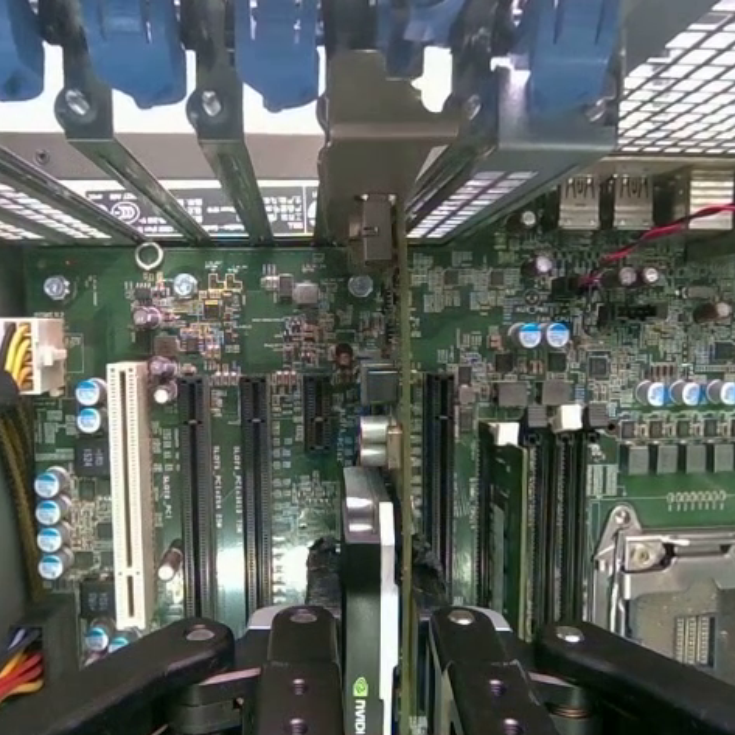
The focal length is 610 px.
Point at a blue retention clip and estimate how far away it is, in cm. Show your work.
Location: (274, 47)
Edges: (236, 55), (317, 55)
Span in the image = 317 - 236 = 81 px
Actual span ≈ 1.1 cm
Depth = focal length × actual span / span in the image = 610 × 1.1 / 81 = 8.3 cm
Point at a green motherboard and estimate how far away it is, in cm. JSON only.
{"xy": [263, 334], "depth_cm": 20.5}
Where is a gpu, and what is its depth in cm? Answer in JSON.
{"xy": [370, 591], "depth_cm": 13.2}
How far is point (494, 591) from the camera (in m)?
0.210
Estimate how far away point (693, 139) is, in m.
0.159
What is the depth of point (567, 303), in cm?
21.0
